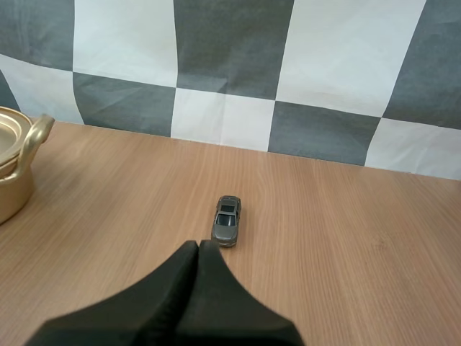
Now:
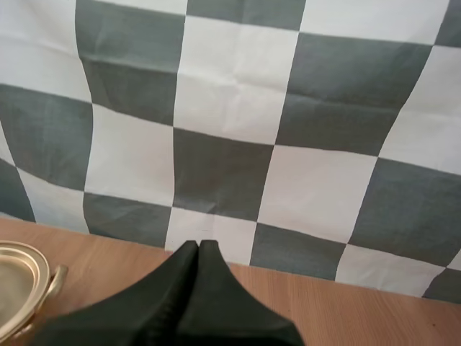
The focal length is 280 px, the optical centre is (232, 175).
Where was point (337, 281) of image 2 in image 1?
[367, 166]
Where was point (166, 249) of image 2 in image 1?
[173, 137]
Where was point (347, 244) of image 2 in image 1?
[382, 117]
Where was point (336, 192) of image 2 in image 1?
[373, 48]
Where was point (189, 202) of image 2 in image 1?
[195, 81]
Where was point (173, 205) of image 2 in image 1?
[178, 86]
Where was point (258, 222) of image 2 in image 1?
[276, 100]
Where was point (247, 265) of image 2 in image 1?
[265, 152]
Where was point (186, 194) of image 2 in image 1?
[191, 71]
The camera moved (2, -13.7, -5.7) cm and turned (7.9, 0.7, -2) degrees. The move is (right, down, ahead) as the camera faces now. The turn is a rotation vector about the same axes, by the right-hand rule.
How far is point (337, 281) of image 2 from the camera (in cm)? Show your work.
Match in image 1: (367, 166)
Lens distortion: small
With the camera's turn undone = (367, 166) rotated by (-7.9, -0.7, 2) degrees = (363, 209)
Disparity in y = 209 - 281 = -72 px
Pixels from centre = 209 - 175 = 34 px
Depth = (focal length * move down - pixels from centre * move ahead) / disparity = (280 * (-13.7) - 34 * (-5.7)) / (-72) = (-3836 - (-193.8)) / (-72) = -3642.2 / (-72) = 50.6 cm
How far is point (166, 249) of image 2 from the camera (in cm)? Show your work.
Match in image 1: (173, 137)
Lens distortion: small
With the camera's turn undone = (173, 137) rotated by (-7.9, -0.7, 2) degrees = (171, 174)
Disparity in y = 174 - 249 = -75 px
Pixels from centre = 174 - 175 = -1 px
Depth = (focal length * move down - pixels from centre * move ahead) / disparity = (280 * (-13.7) - (-1) * (-5.7)) / (-75) = (-3836 - 5.7) / (-75) = -3841.7 / (-75) = 51.2 cm
